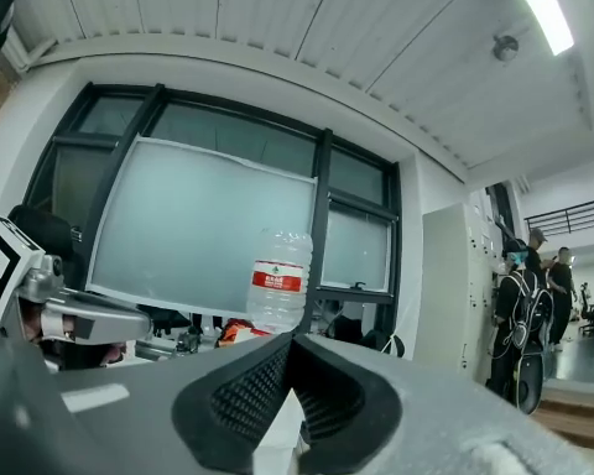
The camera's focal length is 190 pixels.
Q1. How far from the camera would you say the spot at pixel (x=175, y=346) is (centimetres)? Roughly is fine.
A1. 110 centimetres.

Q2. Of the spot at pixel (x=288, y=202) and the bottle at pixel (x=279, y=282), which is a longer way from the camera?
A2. The spot at pixel (x=288, y=202).

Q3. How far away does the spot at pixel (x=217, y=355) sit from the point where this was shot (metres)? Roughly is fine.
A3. 0.08 metres.

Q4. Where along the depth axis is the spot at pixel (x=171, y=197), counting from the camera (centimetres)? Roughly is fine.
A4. 118 centimetres.

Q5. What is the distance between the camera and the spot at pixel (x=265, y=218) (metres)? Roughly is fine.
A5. 1.39 metres.

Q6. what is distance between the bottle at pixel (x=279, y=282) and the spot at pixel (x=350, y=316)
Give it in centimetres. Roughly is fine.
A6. 128 centimetres.

